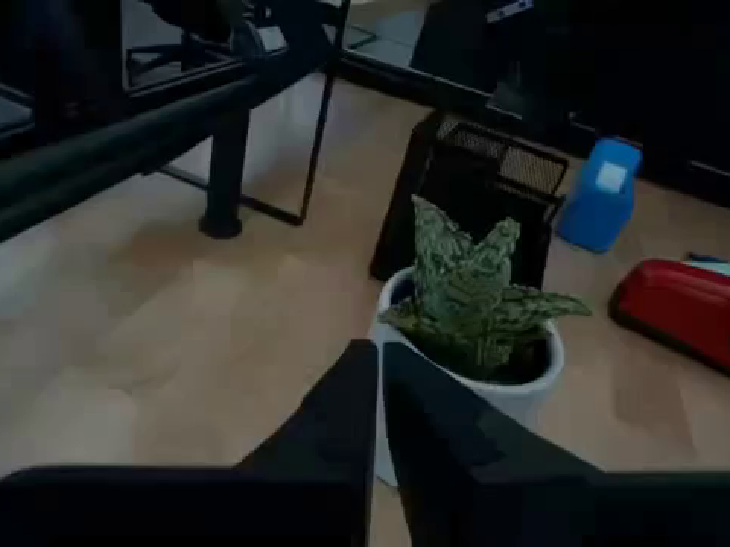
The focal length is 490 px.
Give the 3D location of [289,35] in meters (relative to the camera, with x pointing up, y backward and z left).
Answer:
(0.130, -0.267, 0.041)

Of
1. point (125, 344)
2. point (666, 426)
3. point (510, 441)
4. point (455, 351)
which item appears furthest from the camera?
point (666, 426)

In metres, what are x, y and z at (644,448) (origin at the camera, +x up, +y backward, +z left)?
(-0.093, -0.269, -0.148)

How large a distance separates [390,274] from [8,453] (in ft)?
0.741

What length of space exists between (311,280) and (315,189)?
0.405 feet

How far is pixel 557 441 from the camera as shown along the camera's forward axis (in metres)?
0.258

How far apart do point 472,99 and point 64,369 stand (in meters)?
0.617

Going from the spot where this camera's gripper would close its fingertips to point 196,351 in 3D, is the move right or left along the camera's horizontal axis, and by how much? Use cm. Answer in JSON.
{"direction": "left", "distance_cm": 8.9}

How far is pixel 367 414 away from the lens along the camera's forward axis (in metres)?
0.071

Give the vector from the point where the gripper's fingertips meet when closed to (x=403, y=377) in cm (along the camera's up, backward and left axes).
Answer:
(0.2, 2.3, -0.4)

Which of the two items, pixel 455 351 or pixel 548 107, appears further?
pixel 548 107

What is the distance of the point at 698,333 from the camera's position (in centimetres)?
34.4

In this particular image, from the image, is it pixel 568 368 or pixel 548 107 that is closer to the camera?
pixel 568 368

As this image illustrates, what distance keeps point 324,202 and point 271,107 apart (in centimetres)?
20.2

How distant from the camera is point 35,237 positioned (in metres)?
0.279

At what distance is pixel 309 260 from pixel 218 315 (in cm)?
7.8

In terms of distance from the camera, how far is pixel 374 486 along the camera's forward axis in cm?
21.4

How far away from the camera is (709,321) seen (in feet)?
1.118

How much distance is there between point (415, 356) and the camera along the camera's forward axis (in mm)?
96

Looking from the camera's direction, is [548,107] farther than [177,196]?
Yes

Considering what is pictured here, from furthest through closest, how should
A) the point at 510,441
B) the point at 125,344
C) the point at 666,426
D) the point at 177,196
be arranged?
the point at 177,196 → the point at 666,426 → the point at 125,344 → the point at 510,441

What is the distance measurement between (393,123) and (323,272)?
32.0cm

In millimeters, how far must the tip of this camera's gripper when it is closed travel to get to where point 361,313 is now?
187

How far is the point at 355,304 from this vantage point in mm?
302

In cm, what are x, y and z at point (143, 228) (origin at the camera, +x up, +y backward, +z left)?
(2.9, -31.0, 14.4)

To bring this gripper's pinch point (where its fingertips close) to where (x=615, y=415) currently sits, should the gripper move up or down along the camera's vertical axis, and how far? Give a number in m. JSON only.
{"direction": "down", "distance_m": 0.059}

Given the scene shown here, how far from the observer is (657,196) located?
60.5 centimetres
